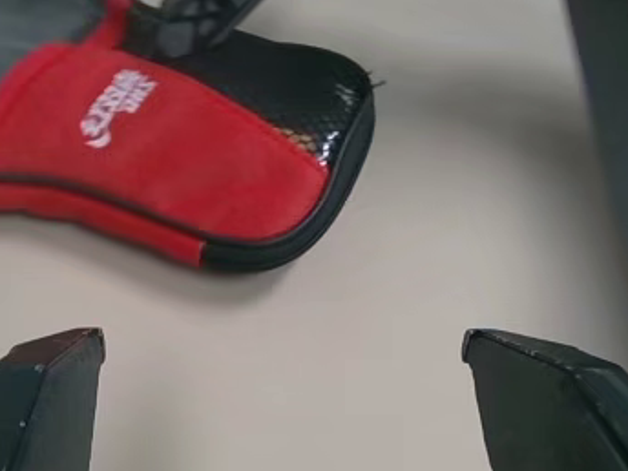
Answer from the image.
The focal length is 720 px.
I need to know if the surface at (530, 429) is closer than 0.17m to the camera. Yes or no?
yes
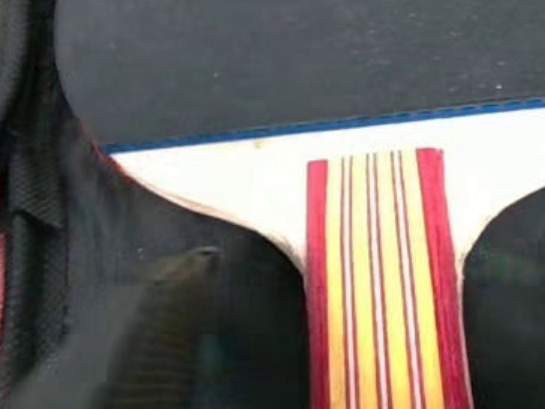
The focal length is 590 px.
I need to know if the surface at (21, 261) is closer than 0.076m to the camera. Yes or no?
no
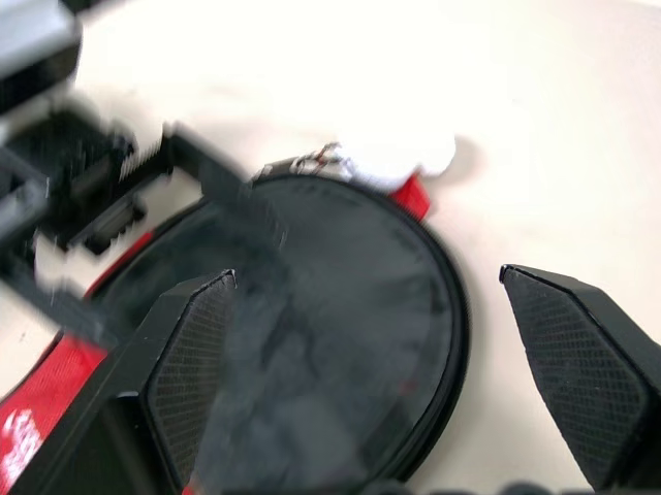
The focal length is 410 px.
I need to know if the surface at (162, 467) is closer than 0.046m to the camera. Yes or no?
no
